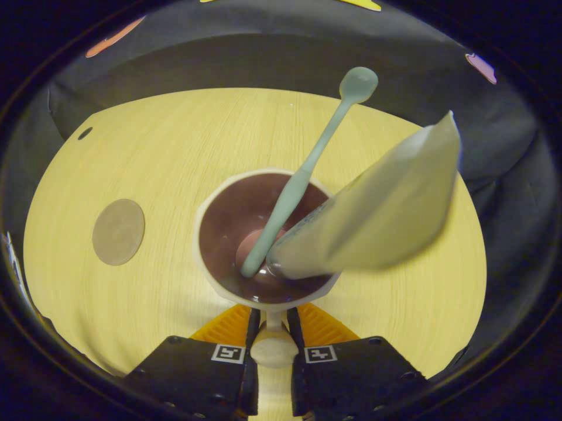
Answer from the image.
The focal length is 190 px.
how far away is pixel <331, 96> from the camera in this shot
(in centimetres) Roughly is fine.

About 36 cm from the camera.

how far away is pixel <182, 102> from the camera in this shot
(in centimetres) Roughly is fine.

About 30 cm from the camera.

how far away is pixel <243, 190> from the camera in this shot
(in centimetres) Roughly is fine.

About 11 cm from the camera.

